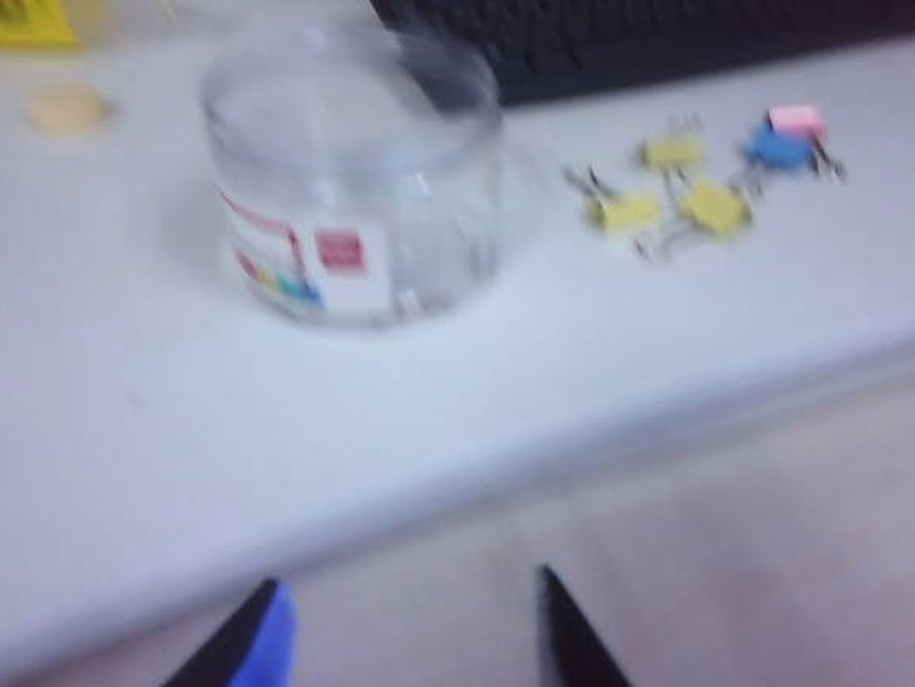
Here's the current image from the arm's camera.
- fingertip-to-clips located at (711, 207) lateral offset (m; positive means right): +0.10
